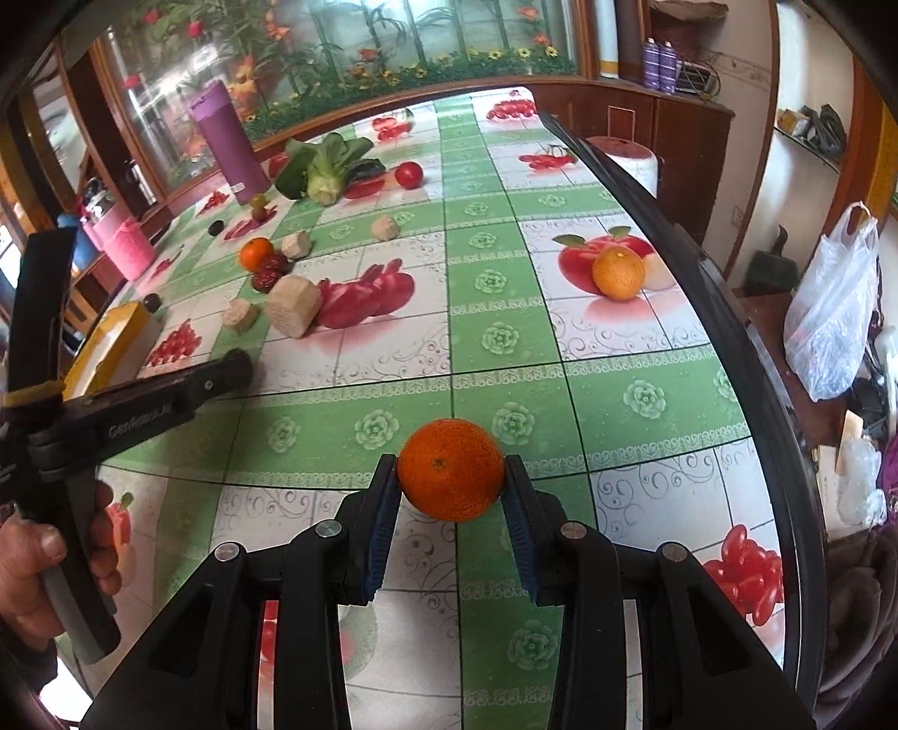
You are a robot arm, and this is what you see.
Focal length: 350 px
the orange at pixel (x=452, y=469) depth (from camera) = 10.2 cm
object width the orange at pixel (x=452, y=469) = 3.5 cm
